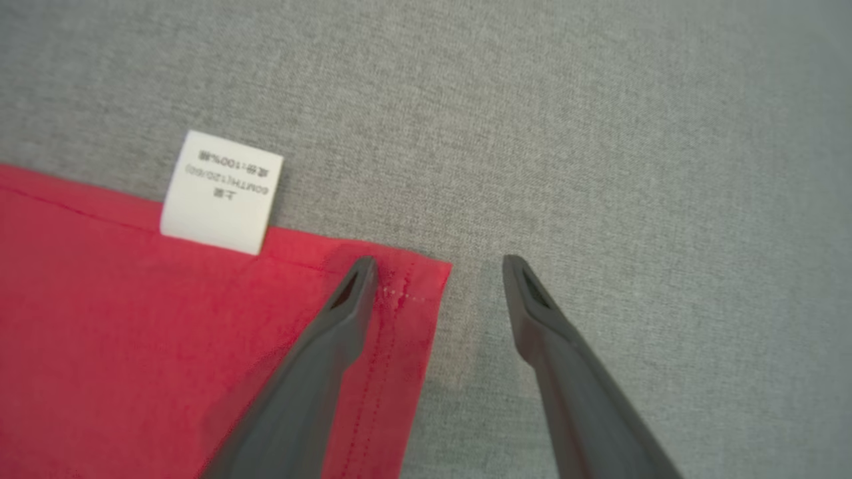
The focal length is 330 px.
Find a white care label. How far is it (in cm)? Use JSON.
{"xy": [217, 207], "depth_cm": 9.4}
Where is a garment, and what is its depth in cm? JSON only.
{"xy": [152, 320], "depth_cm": 9.5}
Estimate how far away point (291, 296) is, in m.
0.10
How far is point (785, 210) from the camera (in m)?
0.17
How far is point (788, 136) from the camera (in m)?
0.18
